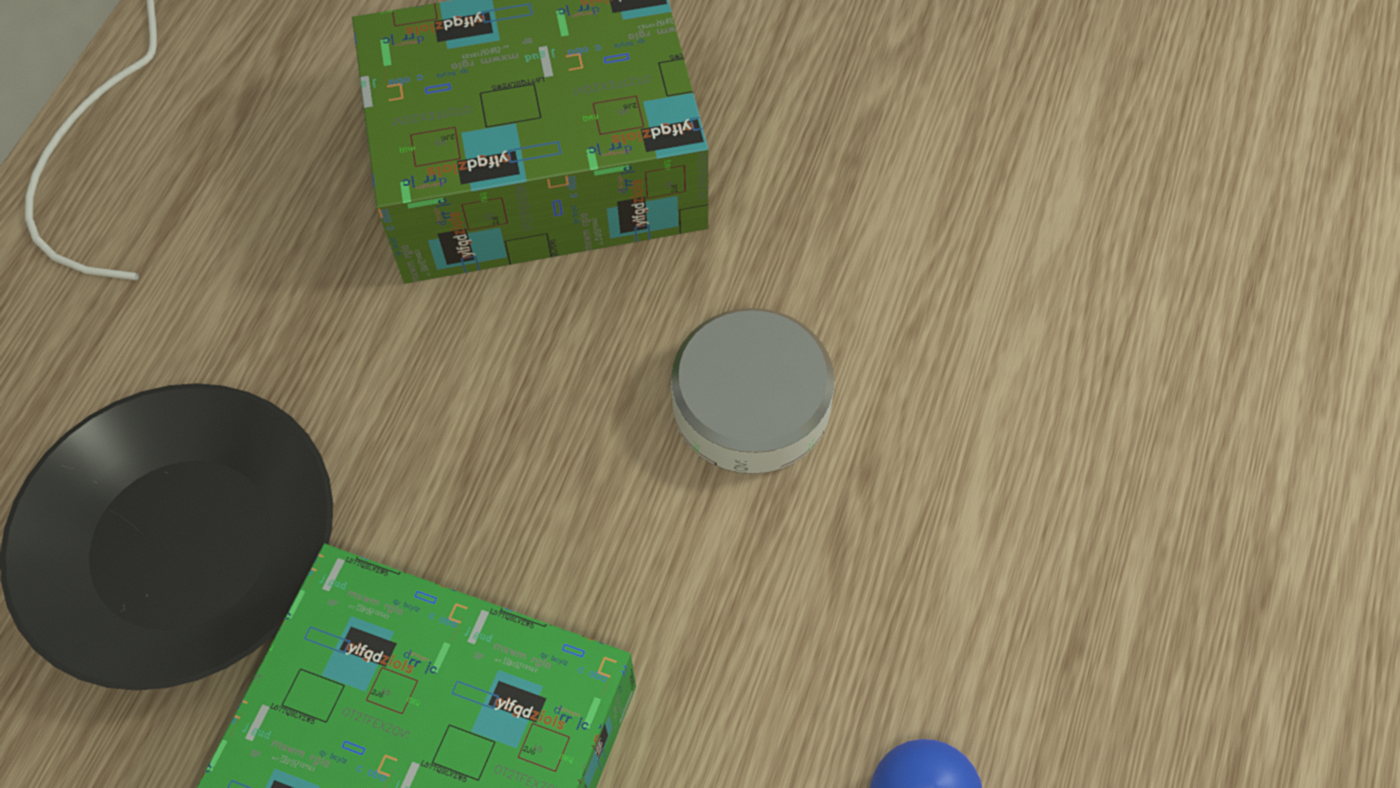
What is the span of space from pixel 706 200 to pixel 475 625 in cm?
27.8

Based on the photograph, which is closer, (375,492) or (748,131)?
(375,492)

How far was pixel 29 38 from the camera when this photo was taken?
2.024 metres

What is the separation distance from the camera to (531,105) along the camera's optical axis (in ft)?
2.503

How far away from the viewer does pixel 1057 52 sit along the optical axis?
34.47 inches

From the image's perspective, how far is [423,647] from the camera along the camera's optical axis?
0.644m

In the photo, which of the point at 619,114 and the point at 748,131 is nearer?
the point at 619,114

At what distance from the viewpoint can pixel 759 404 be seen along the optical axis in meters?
0.724

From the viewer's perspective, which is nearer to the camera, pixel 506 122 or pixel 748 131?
pixel 506 122

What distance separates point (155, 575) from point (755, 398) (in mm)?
318

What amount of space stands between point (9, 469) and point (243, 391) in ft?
0.435

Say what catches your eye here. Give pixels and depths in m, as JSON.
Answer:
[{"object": "can", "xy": [752, 390], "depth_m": 0.728}]

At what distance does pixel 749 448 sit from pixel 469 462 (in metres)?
0.151

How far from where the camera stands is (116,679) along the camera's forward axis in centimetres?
67.3

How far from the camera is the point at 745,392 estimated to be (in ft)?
2.387

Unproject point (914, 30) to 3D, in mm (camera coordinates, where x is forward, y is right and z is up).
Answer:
(885, 134, 227)

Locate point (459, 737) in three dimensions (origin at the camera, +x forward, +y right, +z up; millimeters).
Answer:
(625, -106, -152)

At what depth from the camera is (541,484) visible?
2.437ft
